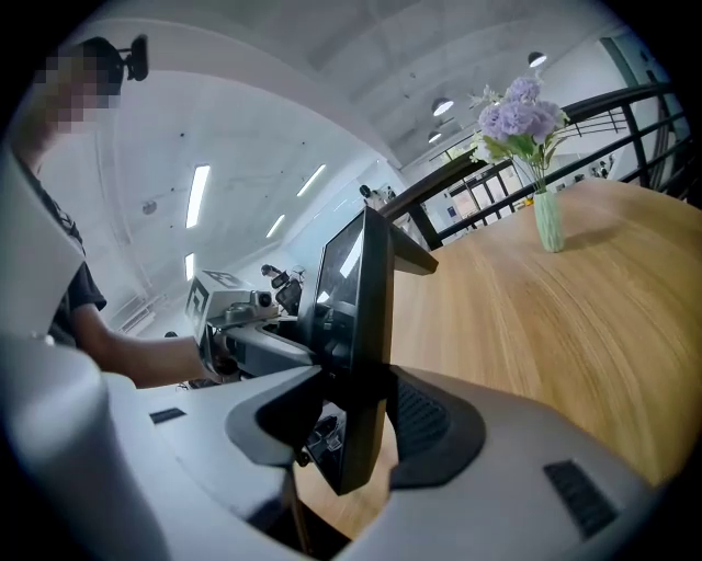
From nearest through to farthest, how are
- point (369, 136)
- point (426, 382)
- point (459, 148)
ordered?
point (426, 382)
point (369, 136)
point (459, 148)

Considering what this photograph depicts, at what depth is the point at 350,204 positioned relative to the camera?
4708 mm

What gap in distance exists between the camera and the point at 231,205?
11.201ft

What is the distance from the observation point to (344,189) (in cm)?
456.2

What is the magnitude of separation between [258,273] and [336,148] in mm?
4516

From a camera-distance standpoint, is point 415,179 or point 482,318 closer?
point 482,318

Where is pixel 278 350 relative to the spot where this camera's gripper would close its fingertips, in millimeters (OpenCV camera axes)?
(-52, -2, 11)

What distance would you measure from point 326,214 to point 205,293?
17.533 ft

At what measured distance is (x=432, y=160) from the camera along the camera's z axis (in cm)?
503.6

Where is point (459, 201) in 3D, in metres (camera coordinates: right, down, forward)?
(4.134, -3.261, 5.483)

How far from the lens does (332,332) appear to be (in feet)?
0.35

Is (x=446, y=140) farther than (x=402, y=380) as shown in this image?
Yes

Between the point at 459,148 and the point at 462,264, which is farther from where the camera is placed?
the point at 459,148

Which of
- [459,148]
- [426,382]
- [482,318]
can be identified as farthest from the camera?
[459,148]

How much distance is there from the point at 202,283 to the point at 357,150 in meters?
5.38

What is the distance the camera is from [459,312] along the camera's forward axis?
30.6cm

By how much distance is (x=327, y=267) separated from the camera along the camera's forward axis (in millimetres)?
131

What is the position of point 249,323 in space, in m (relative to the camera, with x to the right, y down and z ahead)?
(-0.119, 0.046, 0.169)

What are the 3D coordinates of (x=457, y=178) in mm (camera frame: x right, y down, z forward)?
(398, -405, 509)

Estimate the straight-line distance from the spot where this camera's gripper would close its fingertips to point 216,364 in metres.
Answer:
0.15

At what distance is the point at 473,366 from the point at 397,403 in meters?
0.20

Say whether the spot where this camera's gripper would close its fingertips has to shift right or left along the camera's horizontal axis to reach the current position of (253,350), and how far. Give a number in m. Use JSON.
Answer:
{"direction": "left", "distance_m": 0.079}

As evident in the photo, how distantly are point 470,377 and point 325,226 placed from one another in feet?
17.81

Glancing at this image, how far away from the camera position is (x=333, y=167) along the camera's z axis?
4.22 metres

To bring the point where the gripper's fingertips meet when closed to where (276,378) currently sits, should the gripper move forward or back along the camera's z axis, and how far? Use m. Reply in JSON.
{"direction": "back", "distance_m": 0.036}

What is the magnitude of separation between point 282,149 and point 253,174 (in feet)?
2.84

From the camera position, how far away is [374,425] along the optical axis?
3.47 inches
